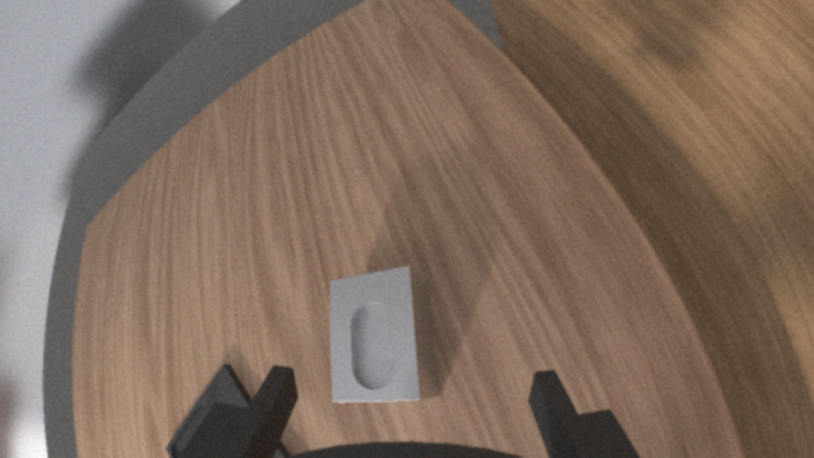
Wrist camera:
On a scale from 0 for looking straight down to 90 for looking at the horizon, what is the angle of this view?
31°
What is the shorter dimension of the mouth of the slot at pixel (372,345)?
3.0 centimetres
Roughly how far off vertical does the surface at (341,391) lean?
90°
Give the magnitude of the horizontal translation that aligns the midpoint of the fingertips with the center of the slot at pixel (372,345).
5.7 centimetres
